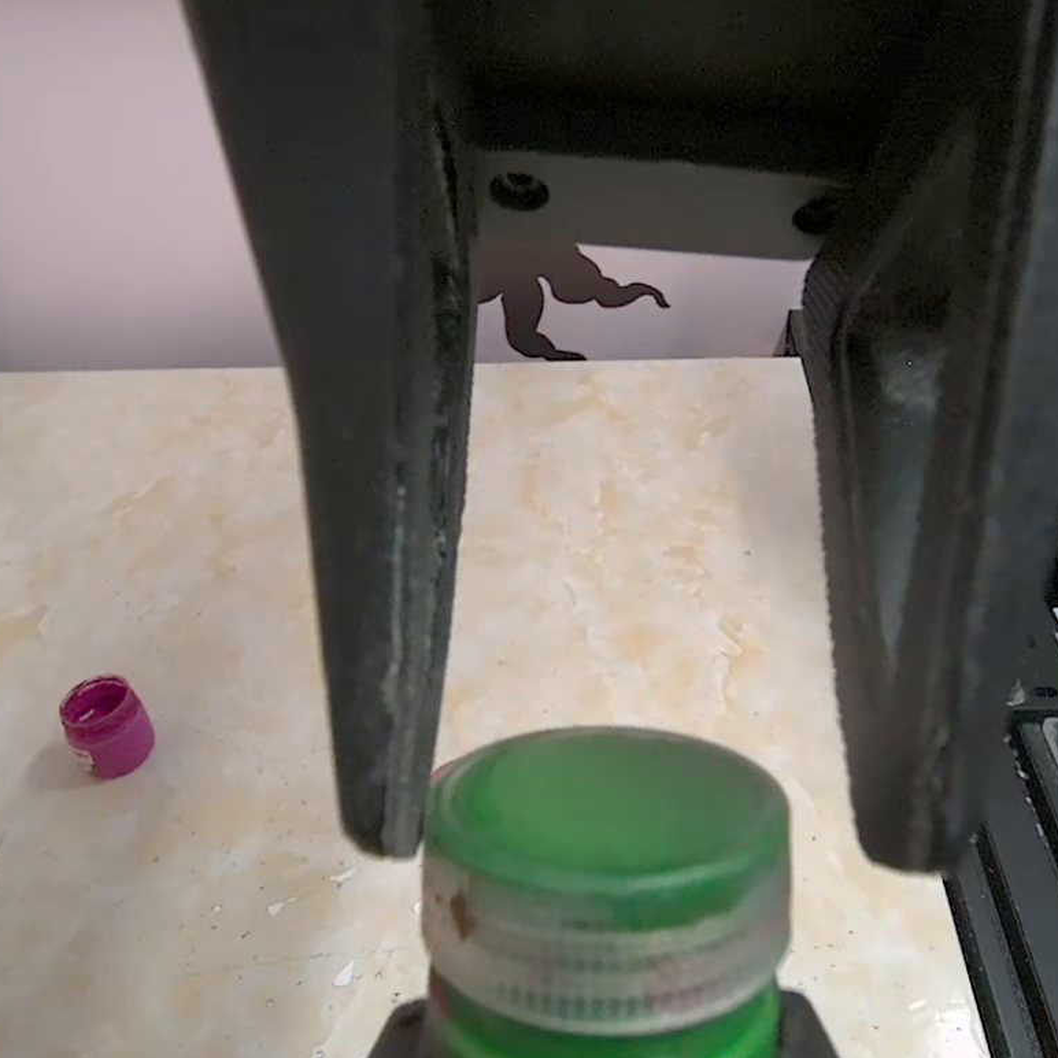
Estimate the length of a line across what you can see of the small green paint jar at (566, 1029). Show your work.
True size ≈ 2.9 cm
Endpoints: (431, 1029), (776, 1029)
Apparent size = 776 − 431 = 345 px
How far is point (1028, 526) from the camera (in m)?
0.075
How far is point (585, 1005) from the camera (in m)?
0.069
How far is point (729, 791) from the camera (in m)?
0.083
